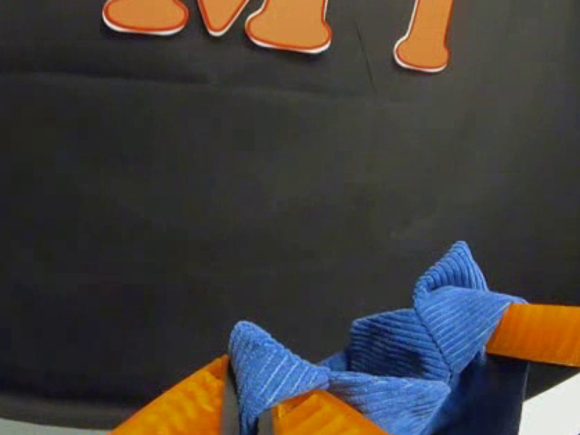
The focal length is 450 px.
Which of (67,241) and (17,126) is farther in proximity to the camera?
(67,241)

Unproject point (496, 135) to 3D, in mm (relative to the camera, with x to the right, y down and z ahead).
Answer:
(371, -152, 717)

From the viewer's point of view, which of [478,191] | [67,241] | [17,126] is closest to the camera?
[17,126]

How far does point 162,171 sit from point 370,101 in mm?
338

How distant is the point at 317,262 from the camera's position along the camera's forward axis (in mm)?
813

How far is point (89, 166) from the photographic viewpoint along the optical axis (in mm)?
588

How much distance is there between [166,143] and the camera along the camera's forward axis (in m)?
0.610

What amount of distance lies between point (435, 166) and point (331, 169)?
19.0cm

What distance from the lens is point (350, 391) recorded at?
5.41 inches

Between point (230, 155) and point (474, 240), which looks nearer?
point (230, 155)

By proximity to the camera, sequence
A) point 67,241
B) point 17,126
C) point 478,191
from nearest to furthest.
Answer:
point 17,126 < point 67,241 < point 478,191

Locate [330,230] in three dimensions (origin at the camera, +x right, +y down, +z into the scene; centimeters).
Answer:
(7.0, 2.7, 77.1)

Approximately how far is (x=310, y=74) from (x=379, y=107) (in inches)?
5.07

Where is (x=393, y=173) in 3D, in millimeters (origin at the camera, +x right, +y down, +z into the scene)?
(175, -79, 725)

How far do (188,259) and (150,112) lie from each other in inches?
11.80

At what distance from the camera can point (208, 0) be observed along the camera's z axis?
508 mm

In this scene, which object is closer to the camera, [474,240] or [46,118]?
[46,118]

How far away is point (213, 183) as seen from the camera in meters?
0.669

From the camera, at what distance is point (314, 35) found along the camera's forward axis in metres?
0.583

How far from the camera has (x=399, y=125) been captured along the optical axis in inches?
26.77

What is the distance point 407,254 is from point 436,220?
9.3 cm

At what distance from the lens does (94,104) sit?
0.540 m

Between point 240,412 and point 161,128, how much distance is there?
547 mm
